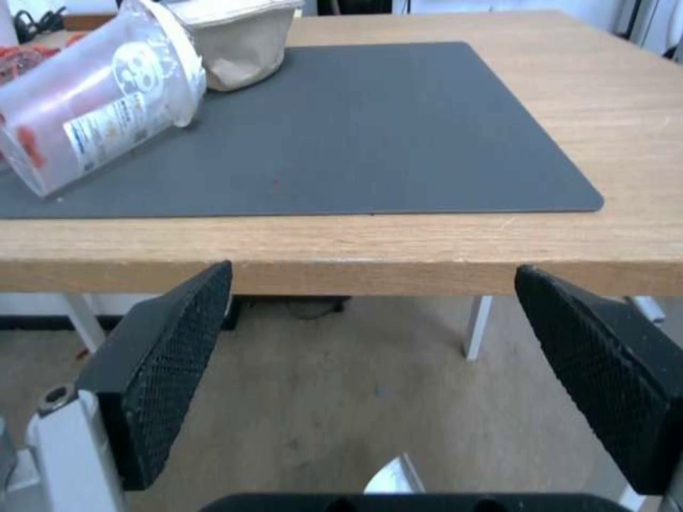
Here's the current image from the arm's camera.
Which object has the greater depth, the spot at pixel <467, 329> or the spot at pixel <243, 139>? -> The spot at pixel <467, 329>.
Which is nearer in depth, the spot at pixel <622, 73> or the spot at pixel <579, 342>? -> The spot at pixel <579, 342>.
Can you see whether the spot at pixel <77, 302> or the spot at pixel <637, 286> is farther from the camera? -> The spot at pixel <77, 302>.
